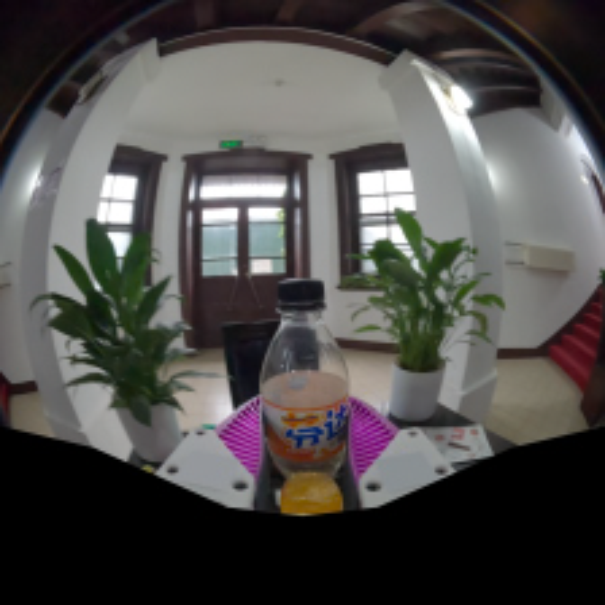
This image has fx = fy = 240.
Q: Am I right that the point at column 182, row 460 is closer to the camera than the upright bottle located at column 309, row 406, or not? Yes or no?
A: Yes.
